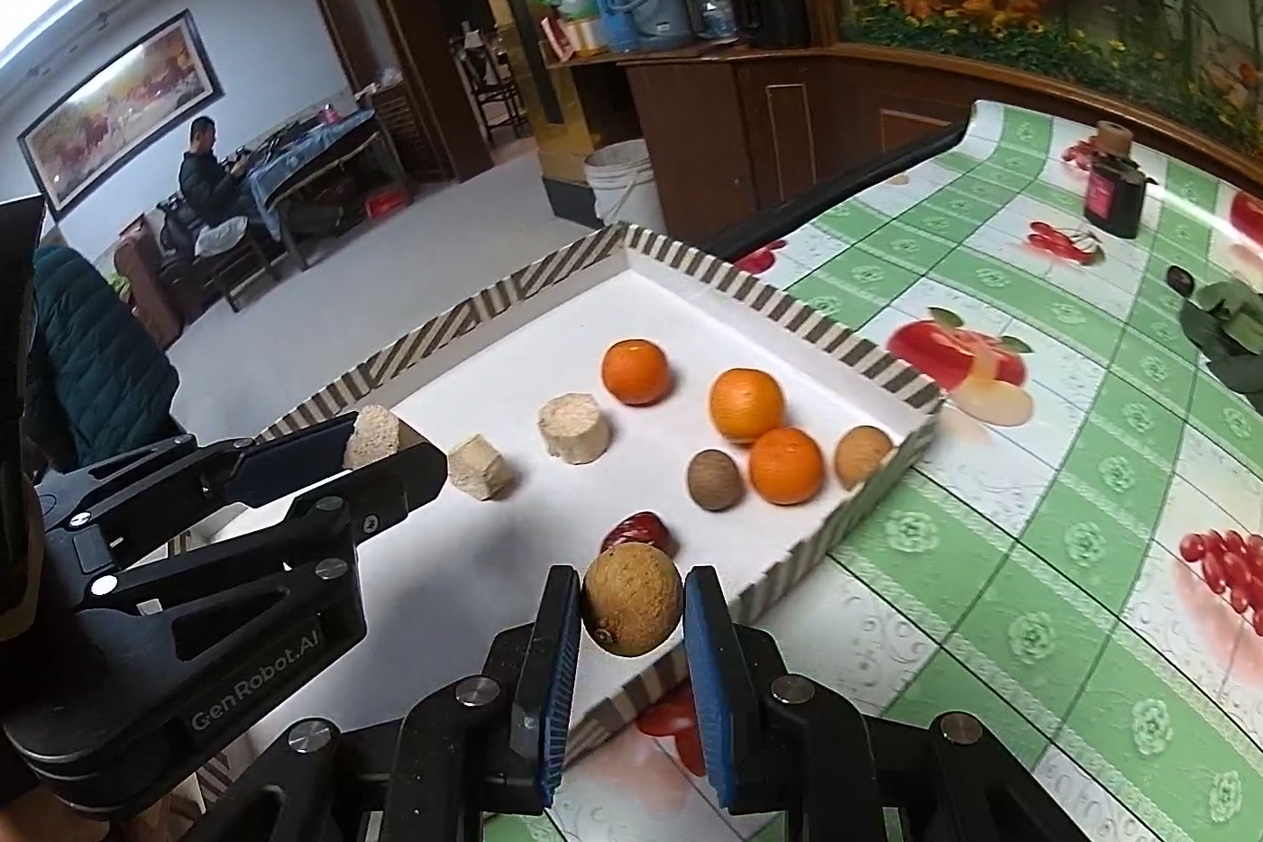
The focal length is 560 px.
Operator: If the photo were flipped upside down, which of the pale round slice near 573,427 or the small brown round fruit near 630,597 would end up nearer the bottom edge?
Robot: the pale round slice
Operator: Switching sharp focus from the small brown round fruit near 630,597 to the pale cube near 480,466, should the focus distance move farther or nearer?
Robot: farther
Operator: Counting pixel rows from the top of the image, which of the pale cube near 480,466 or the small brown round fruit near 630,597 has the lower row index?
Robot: the pale cube
